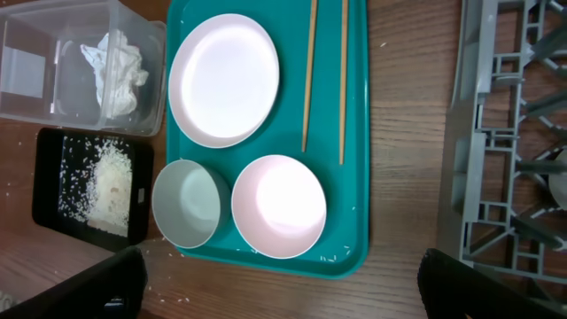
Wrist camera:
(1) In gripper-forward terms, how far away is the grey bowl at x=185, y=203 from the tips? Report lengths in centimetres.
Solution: 28.9 centimetres
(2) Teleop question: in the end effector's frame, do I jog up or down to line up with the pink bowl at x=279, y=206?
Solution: down
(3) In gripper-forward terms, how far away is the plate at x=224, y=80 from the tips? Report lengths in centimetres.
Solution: 35.1 centimetres
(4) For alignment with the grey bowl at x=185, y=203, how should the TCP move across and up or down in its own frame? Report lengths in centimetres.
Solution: left by 14.4 centimetres / down by 16.7 centimetres
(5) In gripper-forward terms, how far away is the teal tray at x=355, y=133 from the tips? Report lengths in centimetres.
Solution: 25.2 centimetres
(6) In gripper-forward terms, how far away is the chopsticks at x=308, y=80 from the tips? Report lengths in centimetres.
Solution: 29.8 centimetres
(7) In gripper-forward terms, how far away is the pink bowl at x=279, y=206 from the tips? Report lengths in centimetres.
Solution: 24.1 centimetres
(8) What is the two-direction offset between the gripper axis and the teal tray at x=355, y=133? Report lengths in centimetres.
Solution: right by 8.7 centimetres / down by 4.4 centimetres
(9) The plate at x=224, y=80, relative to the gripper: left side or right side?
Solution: left
